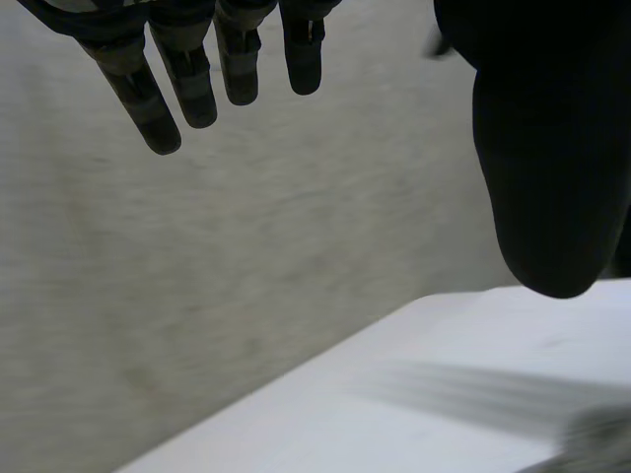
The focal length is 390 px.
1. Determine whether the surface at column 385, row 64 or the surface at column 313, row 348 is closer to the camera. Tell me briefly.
That's the surface at column 313, row 348.
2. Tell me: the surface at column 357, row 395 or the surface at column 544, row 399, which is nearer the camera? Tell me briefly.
Should be the surface at column 544, row 399.
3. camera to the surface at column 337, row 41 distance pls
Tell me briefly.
It's roughly 0.896 m from the lens.
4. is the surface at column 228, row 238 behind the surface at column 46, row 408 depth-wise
Yes
